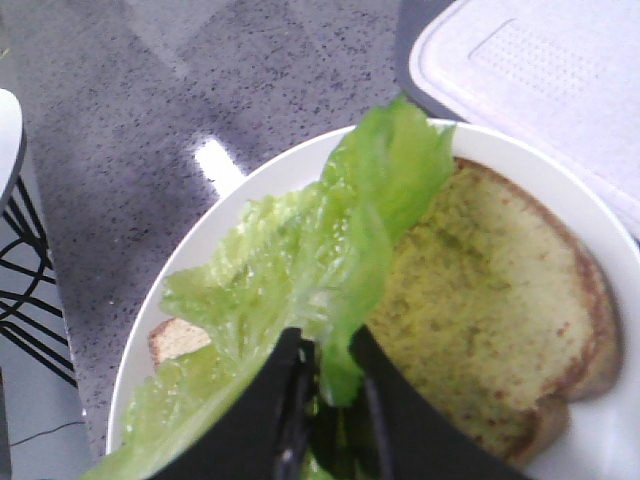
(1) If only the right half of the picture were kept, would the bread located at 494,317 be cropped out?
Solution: No.
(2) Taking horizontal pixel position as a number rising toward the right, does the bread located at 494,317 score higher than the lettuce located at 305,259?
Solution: Yes.
